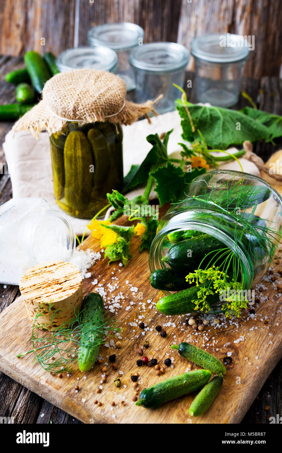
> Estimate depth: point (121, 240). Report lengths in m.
It's 0.735 m away.
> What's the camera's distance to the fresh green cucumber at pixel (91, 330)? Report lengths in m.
It's roughly 0.653 m from the lens.
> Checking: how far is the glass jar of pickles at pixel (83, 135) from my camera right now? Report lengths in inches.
29.0 in.
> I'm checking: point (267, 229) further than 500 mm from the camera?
Yes
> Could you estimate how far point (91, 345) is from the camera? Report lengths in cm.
It's roughly 63.9 cm from the lens.
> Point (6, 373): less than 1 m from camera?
Yes
